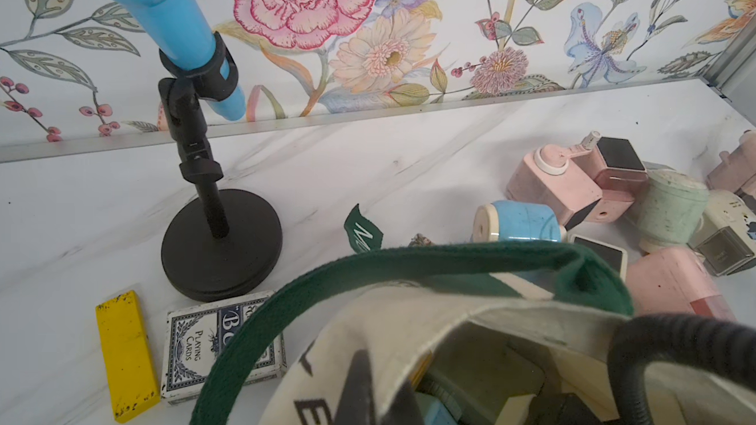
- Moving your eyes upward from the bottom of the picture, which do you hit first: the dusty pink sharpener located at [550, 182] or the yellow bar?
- the yellow bar
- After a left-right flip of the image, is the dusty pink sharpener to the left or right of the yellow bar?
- left
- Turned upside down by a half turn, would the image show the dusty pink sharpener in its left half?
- yes
